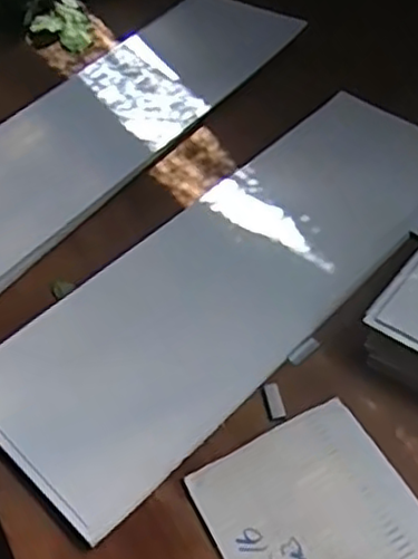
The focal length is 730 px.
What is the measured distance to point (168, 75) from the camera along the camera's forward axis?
101.0cm

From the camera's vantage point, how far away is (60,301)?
2.505ft

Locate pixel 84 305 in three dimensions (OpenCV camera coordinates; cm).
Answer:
(-12.6, 2.5, 75.0)

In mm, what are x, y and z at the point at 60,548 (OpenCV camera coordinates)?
(-117, 211, 605)

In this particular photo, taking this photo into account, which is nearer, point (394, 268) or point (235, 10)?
point (394, 268)

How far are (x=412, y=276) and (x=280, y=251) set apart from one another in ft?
0.510

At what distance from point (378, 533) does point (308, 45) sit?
2.358 feet

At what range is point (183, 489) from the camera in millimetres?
633

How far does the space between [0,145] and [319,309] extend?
46.9 cm

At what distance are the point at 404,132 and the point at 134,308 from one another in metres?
0.400

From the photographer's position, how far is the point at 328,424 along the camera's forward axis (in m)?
0.652

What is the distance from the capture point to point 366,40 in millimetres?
1102

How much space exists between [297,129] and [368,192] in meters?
0.146

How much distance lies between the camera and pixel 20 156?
2.943 feet

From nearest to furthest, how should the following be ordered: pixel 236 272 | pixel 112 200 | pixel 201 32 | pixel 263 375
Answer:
pixel 263 375
pixel 236 272
pixel 112 200
pixel 201 32

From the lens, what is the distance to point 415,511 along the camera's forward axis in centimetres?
59.6

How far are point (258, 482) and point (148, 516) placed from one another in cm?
9.3

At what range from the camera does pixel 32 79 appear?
1116 mm

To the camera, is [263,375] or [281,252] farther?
[281,252]

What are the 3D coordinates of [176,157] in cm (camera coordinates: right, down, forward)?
(-4.1, -15.4, 92.0)

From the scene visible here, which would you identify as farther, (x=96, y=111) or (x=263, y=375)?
(x=96, y=111)

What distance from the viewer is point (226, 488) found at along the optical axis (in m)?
0.628

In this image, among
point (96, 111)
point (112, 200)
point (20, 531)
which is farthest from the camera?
point (96, 111)
